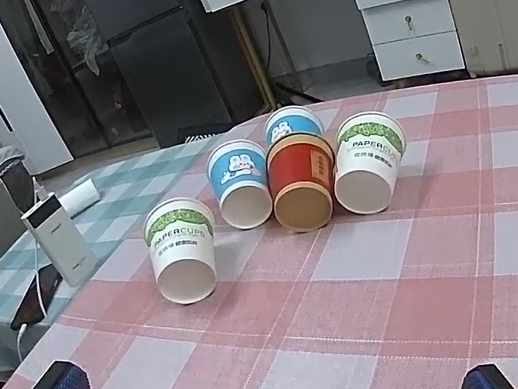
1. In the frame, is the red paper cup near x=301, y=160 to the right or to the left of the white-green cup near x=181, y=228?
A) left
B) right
B
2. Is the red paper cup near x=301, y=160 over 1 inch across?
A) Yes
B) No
A
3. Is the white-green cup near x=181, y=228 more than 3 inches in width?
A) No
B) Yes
A
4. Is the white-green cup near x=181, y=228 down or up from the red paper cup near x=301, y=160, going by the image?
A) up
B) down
B
